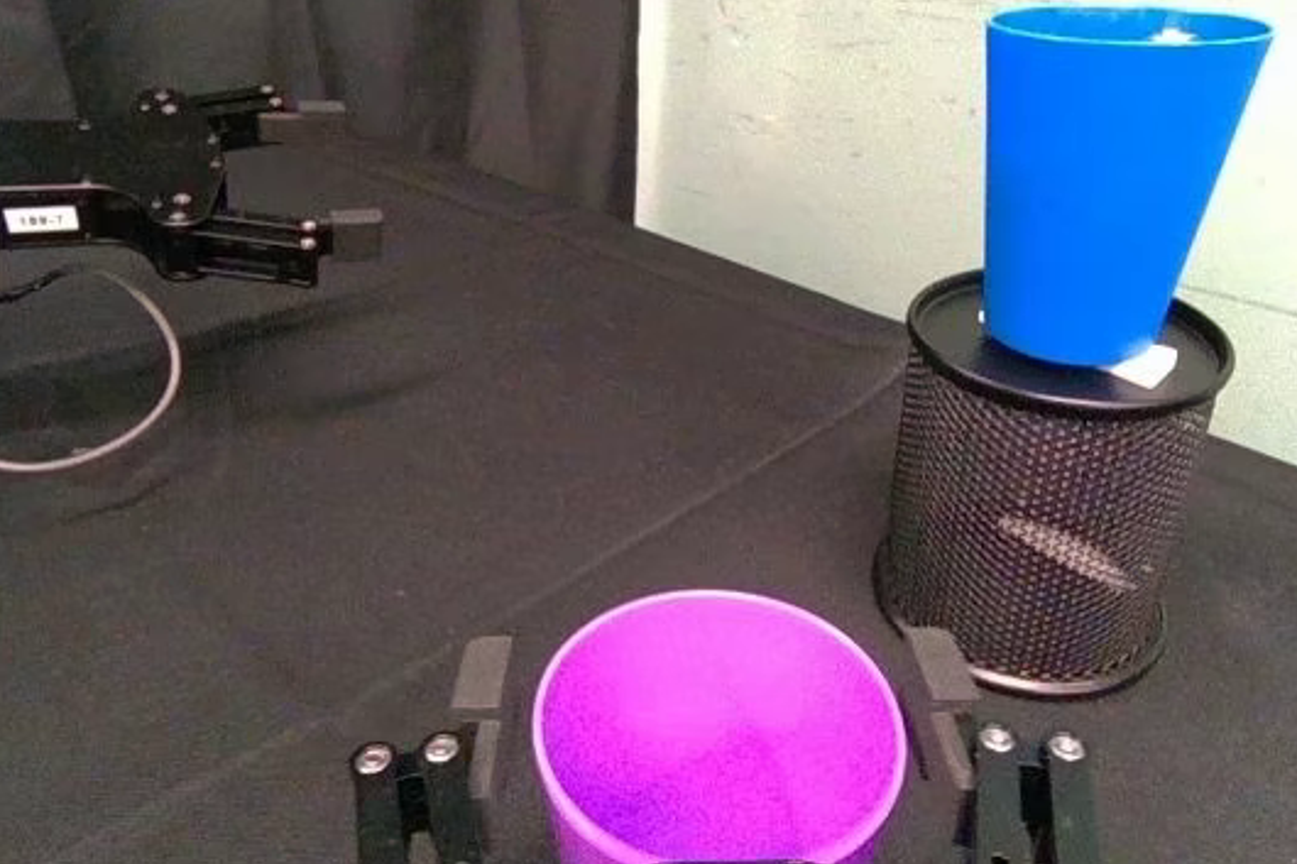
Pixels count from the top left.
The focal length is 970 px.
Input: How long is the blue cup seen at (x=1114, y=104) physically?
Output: 0.093m
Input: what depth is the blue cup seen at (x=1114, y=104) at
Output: 0.208m
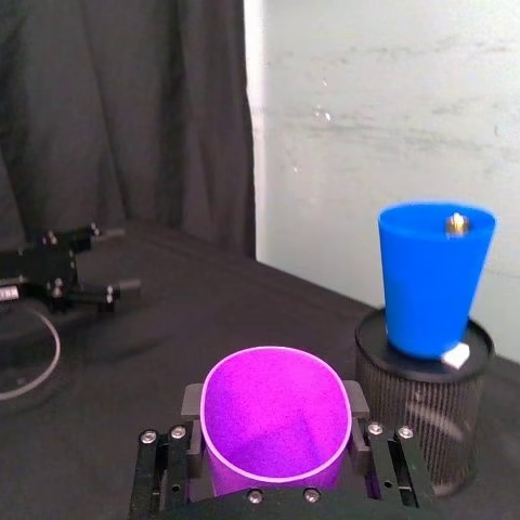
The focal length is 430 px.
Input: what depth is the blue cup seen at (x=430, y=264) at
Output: 0.224m
